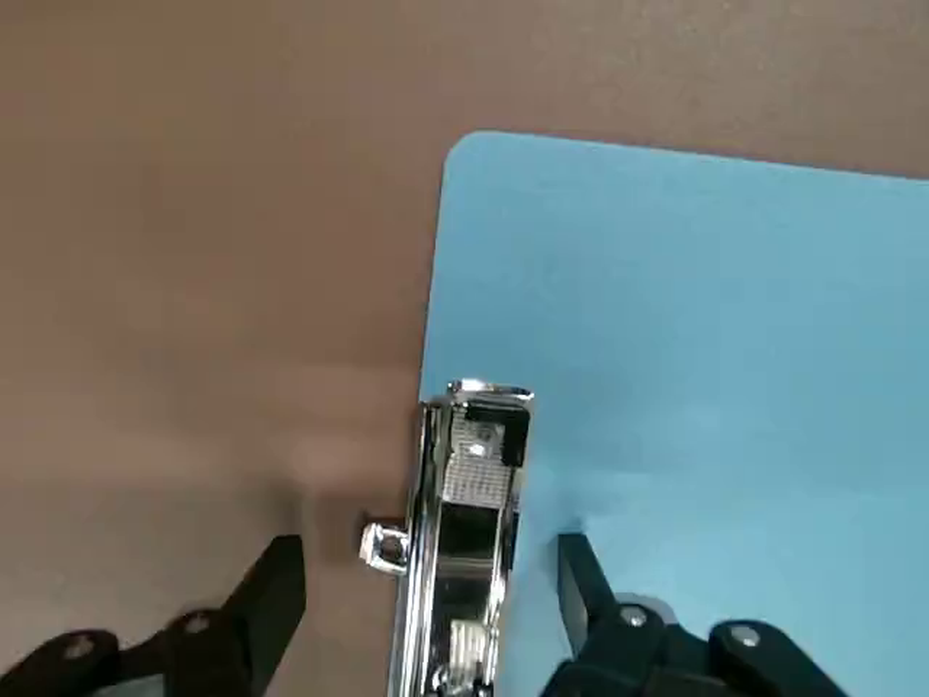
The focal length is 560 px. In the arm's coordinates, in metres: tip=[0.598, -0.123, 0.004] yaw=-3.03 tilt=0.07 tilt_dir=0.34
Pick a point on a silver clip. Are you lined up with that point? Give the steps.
Silver clip: pixel (468, 514)
Where the gripper would land: (435, 547)
Error right in the picture: about 0.010 m
Error up in the picture: about 0.015 m
Picture right, in the arm's axes = (cos(yaw), sin(yaw)) = (cos(-3.03), sin(-3.03)) = (-0.994, -0.111)
Picture up, in the arm's axes = (-sin(yaw), cos(yaw)) = (0.111, -0.994)
Move = error right * picture right + error up * picture up = 0.010 * (-0.994, -0.111) + 0.015 * (0.111, -0.994) = (-0.008, -0.016) m
Target = tip + move = (0.598, -0.123) + (-0.008, -0.016) = (0.590, -0.139) m
Distance to move = sqrt((-0.008)^2 + (-0.016)^2) = 0.018 m
Lined up (within 0.02 m)? 0.018 < 0.02, so yes
